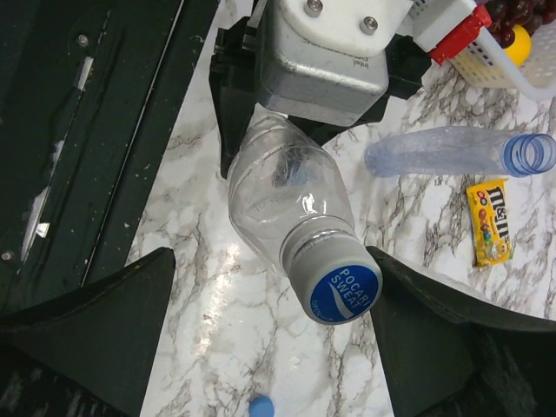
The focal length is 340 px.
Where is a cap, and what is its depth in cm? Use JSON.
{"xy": [334, 277], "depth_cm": 11.0}
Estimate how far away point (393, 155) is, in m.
0.385
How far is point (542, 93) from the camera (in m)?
0.377
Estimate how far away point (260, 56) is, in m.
0.116
